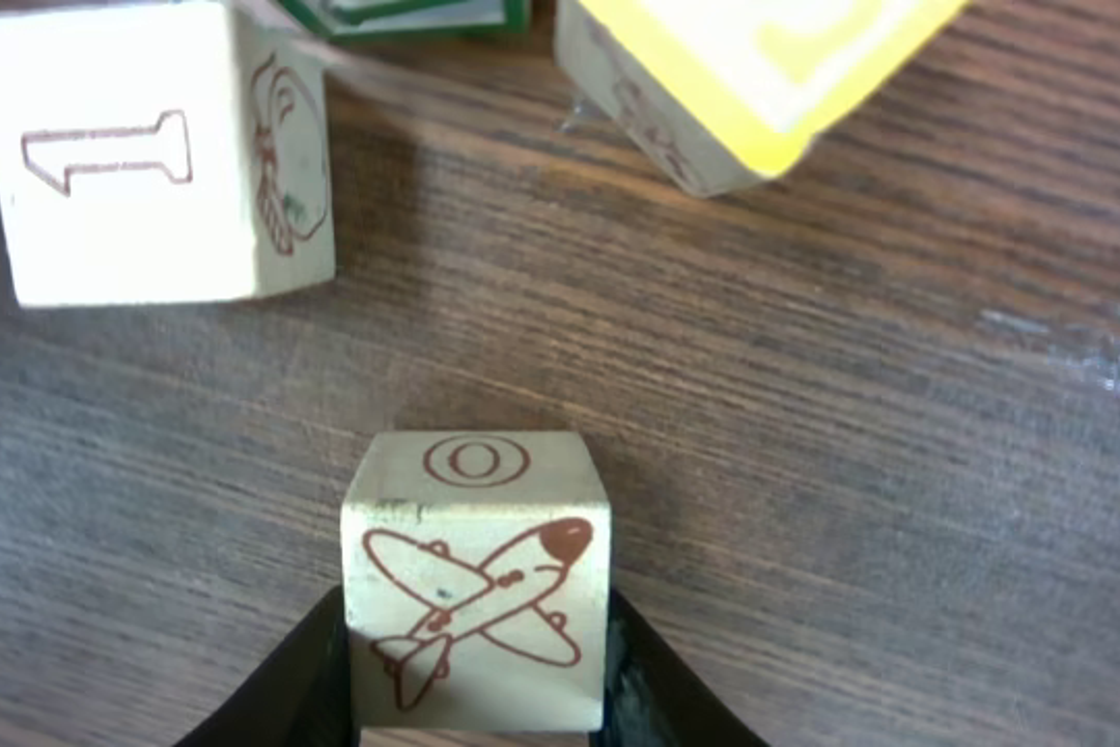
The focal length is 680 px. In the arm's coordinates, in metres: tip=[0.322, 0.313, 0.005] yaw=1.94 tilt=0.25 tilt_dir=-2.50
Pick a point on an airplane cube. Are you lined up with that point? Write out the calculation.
Airplane cube: pixel (473, 571)
Going straight down, the gripper lands at: (475, 618)
Offset right in the picture ≈ 0.000 m
Offset up in the picture ≈ 0.015 m
Picture right, in the arm's axes = (cos(yaw), sin(yaw)) = (cos(1.94), sin(1.94)) = (-0.361, 0.933)
Picture up, in the arm's axes = (-sin(yaw), cos(yaw)) = (-0.933, -0.361)
Move = offset right · picture right + offset up · picture up = 0.000 · (-0.361, 0.933) + 0.015 · (-0.933, -0.361) = (-0.014, -0.005) m
Target = tip + move = (0.322, 0.313) + (-0.014, -0.005) = (0.308, 0.308) m
Distance to move = √((-0.014)² + (-0.005)²) = 0.015 m
Lined up (within 0.02 m)? 0.015 < 0.02, so yes
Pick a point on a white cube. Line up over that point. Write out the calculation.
White cube: pixel (133, 175)
Going straight down, the gripper lands at: (475, 618)
Offset right in the picture ≈ -0.035 m
Offset up in the picture ≈ 0.059 m
Picture right, in the arm's axes = (cos(yaw), sin(yaw)) = (cos(1.94), sin(1.94)) = (-0.361, 0.933)
Picture up, in the arm's axes = (-sin(yaw), cos(yaw)) = (-0.933, -0.361)
Move = offset right · picture right + offset up · picture up = -0.035 · (-0.361, 0.933) + 0.059 · (-0.933, -0.361) = (-0.042, -0.054) m
Target = tip + move = (0.322, 0.313) + (-0.042, -0.054) = (0.280, 0.259) m
Distance to move = √((-0.042)² + (-0.054)²) = 0.068 m
Already lined up (within 0.02 m)? 0.068 ≥ 0.02, so no
